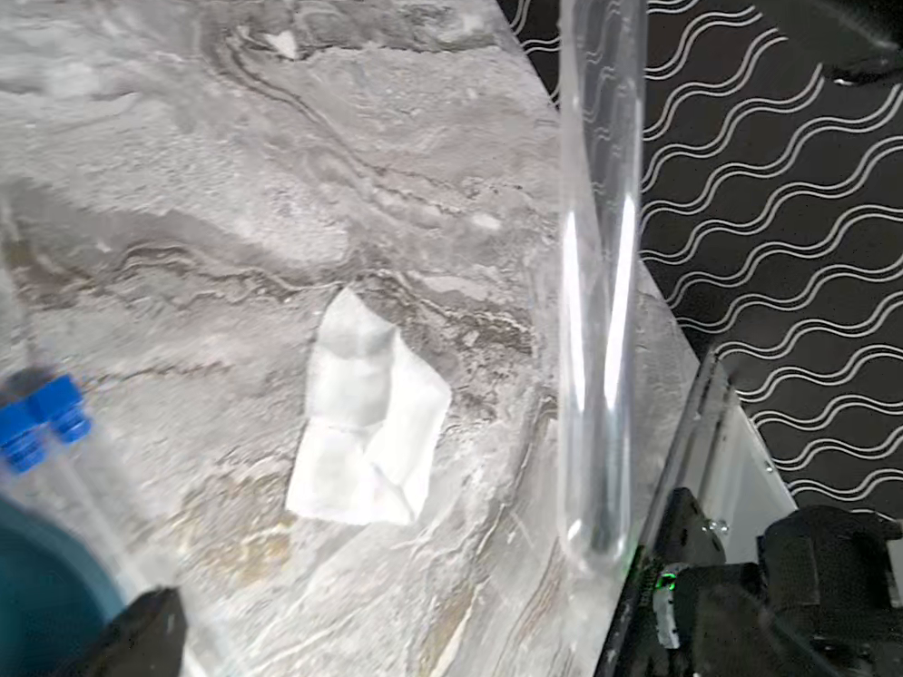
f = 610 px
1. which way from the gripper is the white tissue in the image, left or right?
left
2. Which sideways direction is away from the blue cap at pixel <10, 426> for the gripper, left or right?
right
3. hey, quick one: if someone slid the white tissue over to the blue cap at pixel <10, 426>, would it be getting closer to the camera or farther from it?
closer
